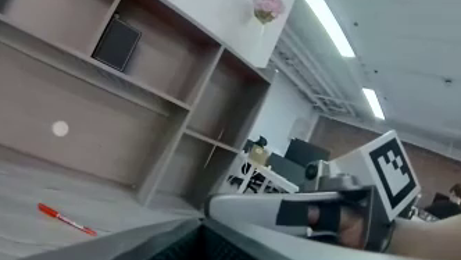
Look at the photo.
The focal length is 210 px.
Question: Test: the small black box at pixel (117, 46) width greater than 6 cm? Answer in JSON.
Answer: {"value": true}

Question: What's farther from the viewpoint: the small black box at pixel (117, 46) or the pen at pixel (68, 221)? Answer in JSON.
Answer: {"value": "small black box"}

